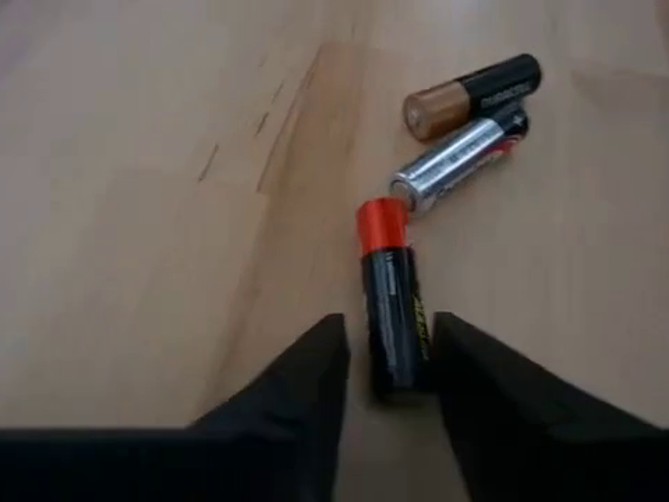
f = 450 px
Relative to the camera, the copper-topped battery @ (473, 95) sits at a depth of 136 millimetres.
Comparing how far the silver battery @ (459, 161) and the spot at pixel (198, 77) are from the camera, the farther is the spot at pixel (198, 77).
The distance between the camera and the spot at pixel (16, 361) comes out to 101 millimetres.
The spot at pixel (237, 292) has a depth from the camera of 113 millimetres.
